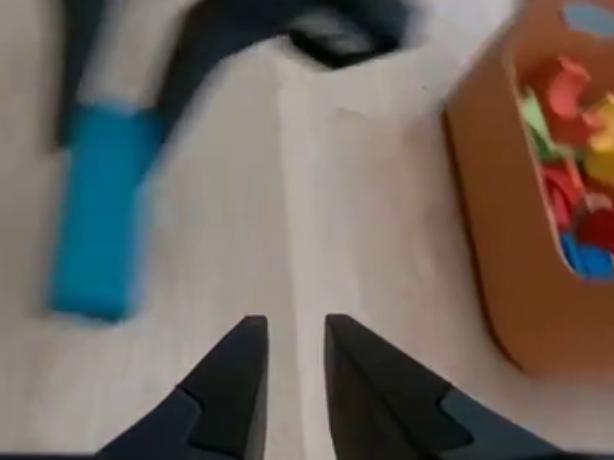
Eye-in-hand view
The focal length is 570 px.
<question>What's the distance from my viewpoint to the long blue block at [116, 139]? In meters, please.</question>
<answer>0.179 m</answer>
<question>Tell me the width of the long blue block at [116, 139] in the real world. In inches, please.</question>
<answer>0.9 in</answer>
